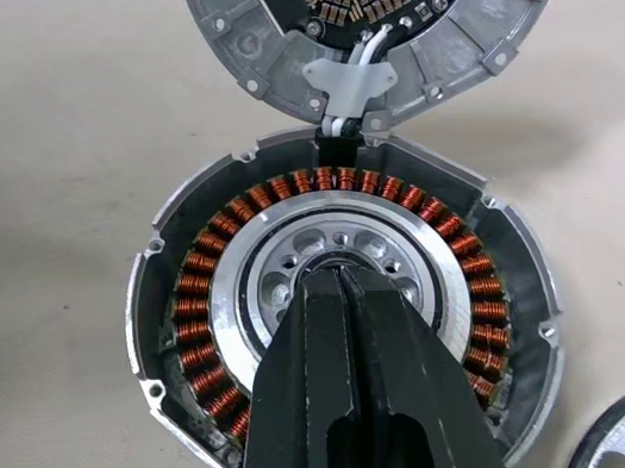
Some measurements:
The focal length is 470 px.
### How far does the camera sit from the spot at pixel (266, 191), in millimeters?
121 millimeters

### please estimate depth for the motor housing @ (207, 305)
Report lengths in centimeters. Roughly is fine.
11 centimeters

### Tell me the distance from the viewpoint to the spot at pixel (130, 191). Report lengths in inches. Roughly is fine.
6 inches

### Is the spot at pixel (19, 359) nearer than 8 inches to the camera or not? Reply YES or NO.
YES

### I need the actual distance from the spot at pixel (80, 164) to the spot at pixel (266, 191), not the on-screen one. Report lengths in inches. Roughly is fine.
3 inches

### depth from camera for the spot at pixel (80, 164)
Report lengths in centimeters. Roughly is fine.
16 centimeters

